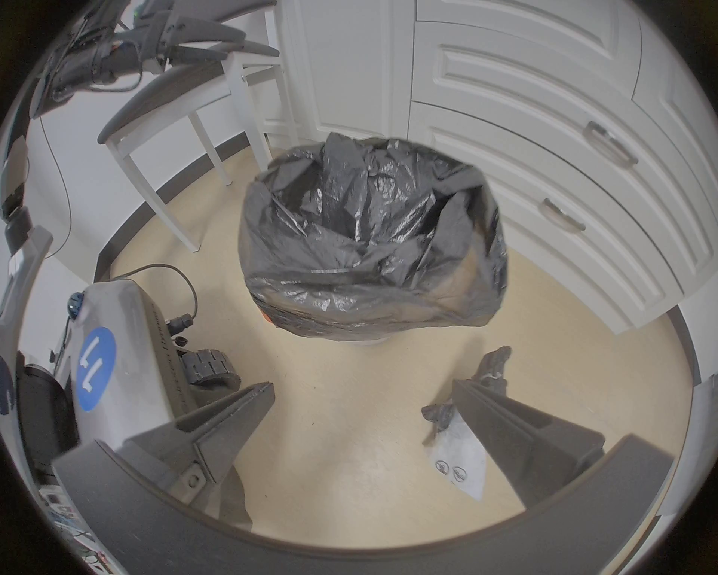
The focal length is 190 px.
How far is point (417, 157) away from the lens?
17.9 cm

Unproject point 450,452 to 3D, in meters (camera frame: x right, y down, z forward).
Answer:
(0.126, 0.223, 0.199)

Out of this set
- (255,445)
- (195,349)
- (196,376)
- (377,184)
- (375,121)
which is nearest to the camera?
(377,184)

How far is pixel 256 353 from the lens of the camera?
1.123 ft

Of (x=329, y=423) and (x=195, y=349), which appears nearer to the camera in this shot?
(x=329, y=423)

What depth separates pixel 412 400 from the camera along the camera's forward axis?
0.291 metres

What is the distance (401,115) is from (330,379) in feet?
1.938

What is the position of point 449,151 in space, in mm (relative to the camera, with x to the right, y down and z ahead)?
(208, -311, 361)

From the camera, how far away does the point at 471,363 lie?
311 mm

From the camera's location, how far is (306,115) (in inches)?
20.68

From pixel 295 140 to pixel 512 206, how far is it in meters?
0.720

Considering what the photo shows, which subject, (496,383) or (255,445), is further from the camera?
(255,445)

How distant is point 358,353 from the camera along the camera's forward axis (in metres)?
0.337

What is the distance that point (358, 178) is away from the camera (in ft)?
0.596

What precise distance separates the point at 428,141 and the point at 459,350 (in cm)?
46.3

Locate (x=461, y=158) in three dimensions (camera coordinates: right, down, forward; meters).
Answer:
(0.233, -0.292, 0.353)

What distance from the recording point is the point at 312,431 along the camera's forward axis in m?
0.274

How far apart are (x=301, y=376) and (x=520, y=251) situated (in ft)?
1.932

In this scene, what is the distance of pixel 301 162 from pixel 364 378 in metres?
0.327

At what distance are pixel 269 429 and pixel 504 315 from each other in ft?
1.664

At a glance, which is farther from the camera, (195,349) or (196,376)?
(195,349)

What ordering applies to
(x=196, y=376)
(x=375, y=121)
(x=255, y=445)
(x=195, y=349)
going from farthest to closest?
(x=375, y=121)
(x=195, y=349)
(x=255, y=445)
(x=196, y=376)

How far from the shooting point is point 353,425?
277mm
